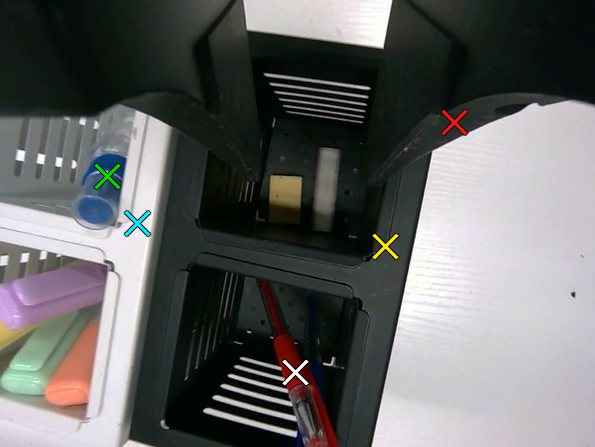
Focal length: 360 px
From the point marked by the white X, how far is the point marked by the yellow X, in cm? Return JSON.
{"value_cm": 7.4}
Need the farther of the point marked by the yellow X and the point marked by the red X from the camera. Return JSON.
{"value": "point marked by the yellow X"}
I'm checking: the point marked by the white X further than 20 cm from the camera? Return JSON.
{"value": false}
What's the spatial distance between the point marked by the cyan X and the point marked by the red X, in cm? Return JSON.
{"value_cm": 13.3}
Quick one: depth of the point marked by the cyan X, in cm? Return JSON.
{"value_cm": 15.9}
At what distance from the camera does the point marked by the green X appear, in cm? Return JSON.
{"value_cm": 16.4}
